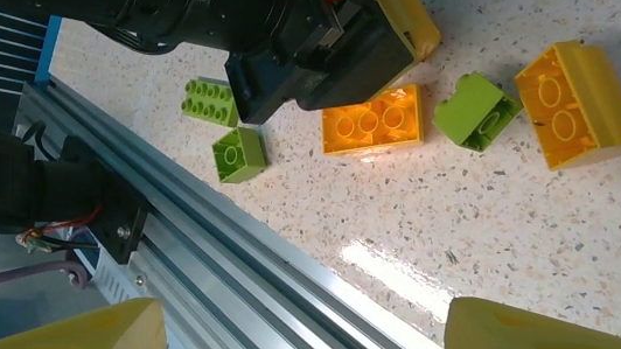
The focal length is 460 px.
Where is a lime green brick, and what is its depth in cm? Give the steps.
Location: (478, 112)
Edge pixels: (452, 141), (496, 86)
Span in the image = √((496 − 452)² + (141 − 86)²) = 70 px
Physical span ≈ 3.1 cm
Depth = focal length × physical span / span in the image = 460 × 3.1 / 70 = 20.4 cm
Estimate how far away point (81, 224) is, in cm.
47.1
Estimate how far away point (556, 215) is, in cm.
21.2
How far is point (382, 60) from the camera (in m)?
0.196
